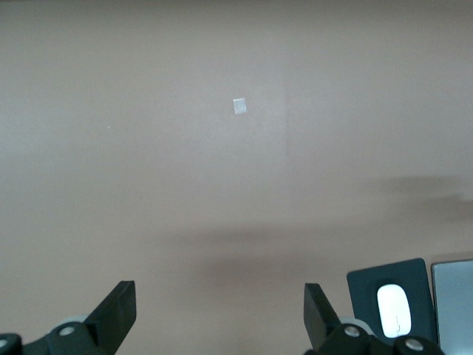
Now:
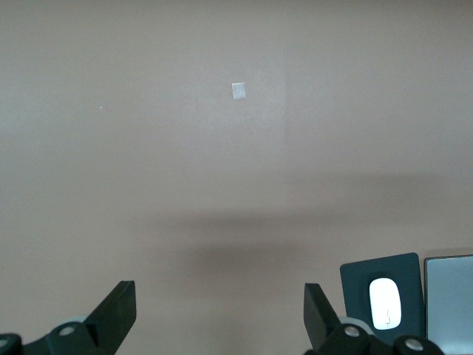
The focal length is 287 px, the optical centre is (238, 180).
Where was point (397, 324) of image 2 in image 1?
[408, 331]
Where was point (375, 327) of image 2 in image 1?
[385, 334]
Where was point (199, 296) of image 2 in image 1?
[208, 308]
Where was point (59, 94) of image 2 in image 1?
[69, 116]
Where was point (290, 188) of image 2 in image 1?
[294, 198]
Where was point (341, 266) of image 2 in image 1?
[348, 274]
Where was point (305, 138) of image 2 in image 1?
[306, 149]
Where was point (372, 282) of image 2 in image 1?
[379, 289]
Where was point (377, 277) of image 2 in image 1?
[384, 284]
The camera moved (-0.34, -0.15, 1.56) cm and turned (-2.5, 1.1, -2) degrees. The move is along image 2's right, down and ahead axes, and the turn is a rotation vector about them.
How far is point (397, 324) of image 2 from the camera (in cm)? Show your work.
In image 1: (408, 331)
Lens distortion: small
With the camera's turn undone = (408, 331) rotated by (2.5, -1.1, 2) degrees = (392, 319)
Shift in x = 392 - 397 = -5 px, too small to triangulate
Depth: about 57.3 cm
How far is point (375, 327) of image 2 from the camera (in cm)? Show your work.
In image 1: (385, 334)
Lens distortion: small
With the camera's turn undone = (385, 334) rotated by (2.5, -1.1, 2) degrees = (370, 322)
Shift in x = 370 - 375 = -5 px, too small to triangulate
Depth: about 58.4 cm
